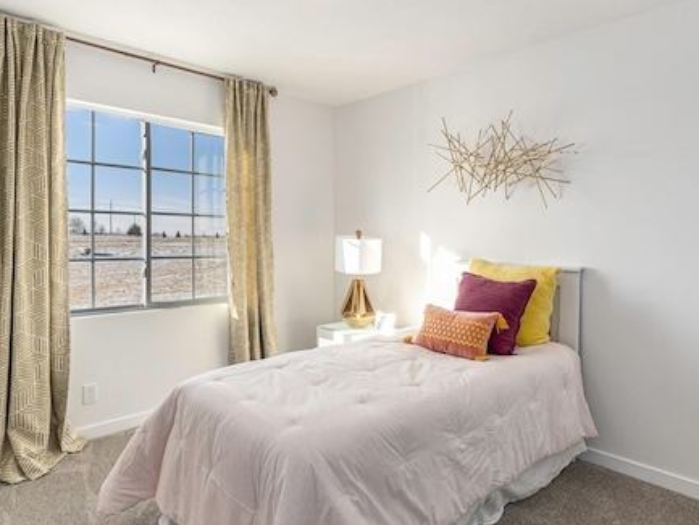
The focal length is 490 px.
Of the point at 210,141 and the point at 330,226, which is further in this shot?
the point at 330,226

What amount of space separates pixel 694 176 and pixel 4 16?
145 inches

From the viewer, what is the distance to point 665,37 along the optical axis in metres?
2.44

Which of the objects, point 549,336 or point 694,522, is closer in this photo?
point 694,522

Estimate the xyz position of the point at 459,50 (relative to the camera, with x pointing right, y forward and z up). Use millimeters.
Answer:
(706, 3067, 1361)

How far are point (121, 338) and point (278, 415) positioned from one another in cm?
197

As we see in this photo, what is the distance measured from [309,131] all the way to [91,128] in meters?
1.73

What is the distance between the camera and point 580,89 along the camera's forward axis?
109 inches

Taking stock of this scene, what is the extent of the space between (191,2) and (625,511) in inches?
128

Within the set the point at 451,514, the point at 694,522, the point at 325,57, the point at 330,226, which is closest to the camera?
the point at 451,514

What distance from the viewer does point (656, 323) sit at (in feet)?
8.31

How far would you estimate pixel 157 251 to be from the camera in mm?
3464

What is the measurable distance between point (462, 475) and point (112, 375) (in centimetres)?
235

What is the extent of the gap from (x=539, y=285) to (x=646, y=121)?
102 cm

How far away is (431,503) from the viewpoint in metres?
1.73

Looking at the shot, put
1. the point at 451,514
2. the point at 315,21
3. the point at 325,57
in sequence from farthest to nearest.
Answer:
1. the point at 325,57
2. the point at 315,21
3. the point at 451,514

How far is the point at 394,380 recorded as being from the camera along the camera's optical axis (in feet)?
6.90

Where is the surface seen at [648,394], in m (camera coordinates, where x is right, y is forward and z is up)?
(1.57, 2.58, -0.69)

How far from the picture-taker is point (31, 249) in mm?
2702

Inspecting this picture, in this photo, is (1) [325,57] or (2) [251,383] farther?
(1) [325,57]

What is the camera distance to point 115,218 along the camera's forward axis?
3.27 metres

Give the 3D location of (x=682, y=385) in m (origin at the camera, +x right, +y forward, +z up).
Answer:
(1.67, 2.46, -0.61)

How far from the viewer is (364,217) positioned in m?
4.16
